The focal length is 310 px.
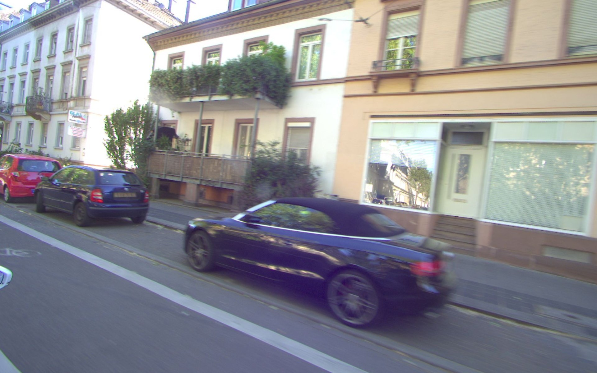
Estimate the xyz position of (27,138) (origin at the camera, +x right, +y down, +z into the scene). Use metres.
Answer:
(-23.19, -4.58, 26.12)

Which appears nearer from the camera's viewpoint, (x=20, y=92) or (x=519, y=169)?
(x=519, y=169)

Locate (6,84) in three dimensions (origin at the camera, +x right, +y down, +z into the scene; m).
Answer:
(-28.02, -10.14, 29.37)

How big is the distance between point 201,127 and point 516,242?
11.4 meters

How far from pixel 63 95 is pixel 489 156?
27.9 m

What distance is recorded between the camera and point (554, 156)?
7712 mm

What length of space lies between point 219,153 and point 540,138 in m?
11.5

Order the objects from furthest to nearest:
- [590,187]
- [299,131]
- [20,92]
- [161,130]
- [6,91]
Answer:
[6,91], [20,92], [161,130], [299,131], [590,187]

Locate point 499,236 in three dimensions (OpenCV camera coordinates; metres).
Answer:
(5.29, 1.05, 8.11)

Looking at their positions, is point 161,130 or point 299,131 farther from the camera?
point 161,130

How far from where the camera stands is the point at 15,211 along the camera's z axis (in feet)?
29.0

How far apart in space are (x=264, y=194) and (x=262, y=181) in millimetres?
632

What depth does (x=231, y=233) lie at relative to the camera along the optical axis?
4826mm

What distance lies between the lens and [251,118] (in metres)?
13.0

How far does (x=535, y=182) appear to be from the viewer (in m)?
7.90

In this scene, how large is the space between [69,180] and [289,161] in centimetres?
611

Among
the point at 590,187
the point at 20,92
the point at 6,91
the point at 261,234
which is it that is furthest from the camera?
the point at 6,91

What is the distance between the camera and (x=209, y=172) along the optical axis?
11993mm

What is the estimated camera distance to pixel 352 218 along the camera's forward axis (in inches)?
156

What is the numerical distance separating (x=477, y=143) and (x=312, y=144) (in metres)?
5.33

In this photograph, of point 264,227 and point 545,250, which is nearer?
point 264,227

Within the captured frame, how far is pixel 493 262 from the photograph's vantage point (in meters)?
8.01

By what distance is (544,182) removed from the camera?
779 cm
